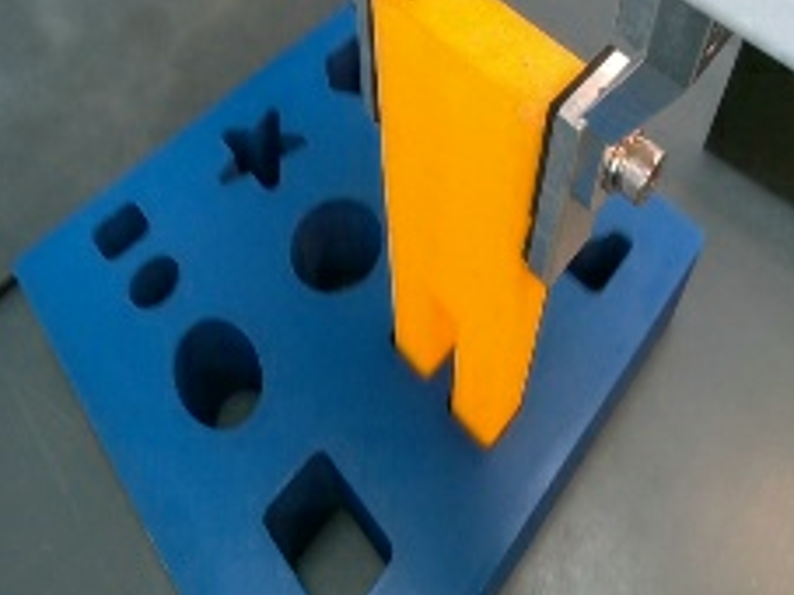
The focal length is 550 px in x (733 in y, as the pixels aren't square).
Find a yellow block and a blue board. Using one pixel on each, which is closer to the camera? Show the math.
Yellow block: pixel (466, 89), depth ≈ 12.1 cm
Blue board: pixel (239, 267), depth ≈ 24.3 cm
Comparison: 12.1 < 24.3
Closer to the camera: yellow block
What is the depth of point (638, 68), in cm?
9.5
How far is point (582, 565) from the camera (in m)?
0.23
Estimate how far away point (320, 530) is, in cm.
23.7
